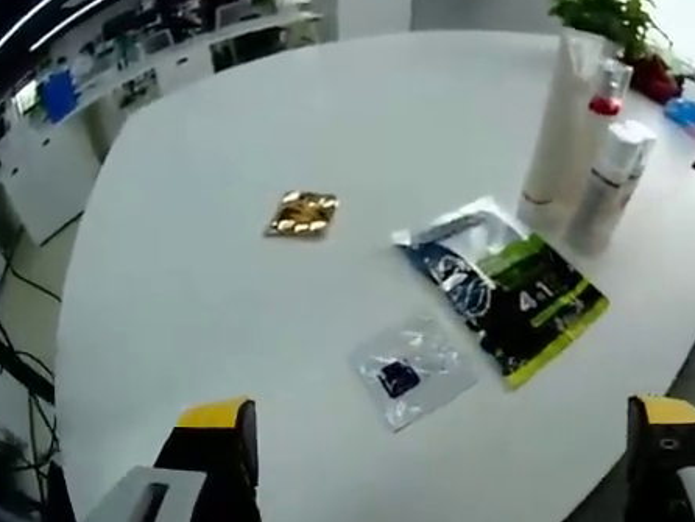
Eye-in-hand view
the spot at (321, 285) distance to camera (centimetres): 26
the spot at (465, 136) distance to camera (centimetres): 40
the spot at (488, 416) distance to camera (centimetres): 18
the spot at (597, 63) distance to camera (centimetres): 16
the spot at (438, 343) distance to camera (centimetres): 22
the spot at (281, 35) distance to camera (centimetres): 250
